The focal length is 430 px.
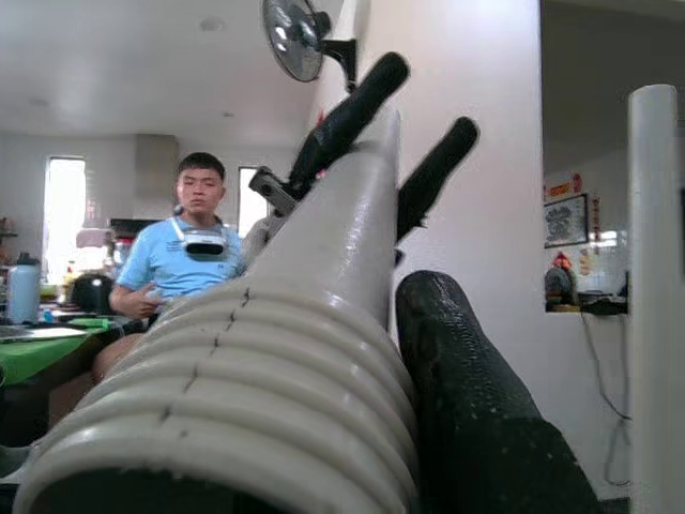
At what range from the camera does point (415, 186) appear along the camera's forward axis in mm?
201

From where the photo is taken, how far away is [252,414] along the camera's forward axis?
6.1 cm

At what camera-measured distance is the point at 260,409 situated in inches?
2.41

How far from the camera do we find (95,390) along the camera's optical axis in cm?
6.6

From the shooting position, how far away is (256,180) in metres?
0.236

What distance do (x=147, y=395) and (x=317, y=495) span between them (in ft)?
0.092

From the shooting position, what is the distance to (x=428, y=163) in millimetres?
203

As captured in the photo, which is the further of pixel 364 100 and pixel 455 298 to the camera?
pixel 364 100

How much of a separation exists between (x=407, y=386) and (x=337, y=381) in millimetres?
13

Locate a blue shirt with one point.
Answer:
(193, 257)

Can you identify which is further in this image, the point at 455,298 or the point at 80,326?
the point at 80,326

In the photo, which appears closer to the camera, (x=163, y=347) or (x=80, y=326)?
(x=163, y=347)

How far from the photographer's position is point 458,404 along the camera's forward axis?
6.8 centimetres

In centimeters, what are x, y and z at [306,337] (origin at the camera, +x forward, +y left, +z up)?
(7.1, 0.6, -1.4)

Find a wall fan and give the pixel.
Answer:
(294, 36)

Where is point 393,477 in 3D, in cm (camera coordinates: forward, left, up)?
(6.7, -0.8, -3.5)

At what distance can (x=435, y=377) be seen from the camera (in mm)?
71
